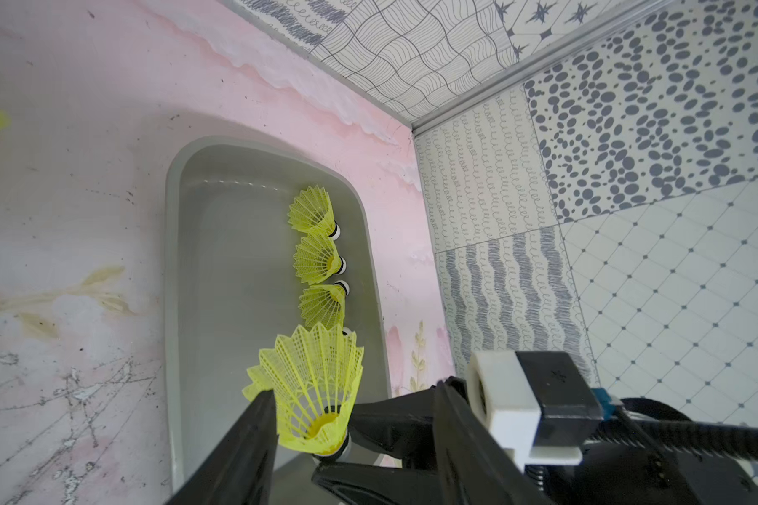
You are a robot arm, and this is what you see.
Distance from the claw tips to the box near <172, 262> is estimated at 19 cm.
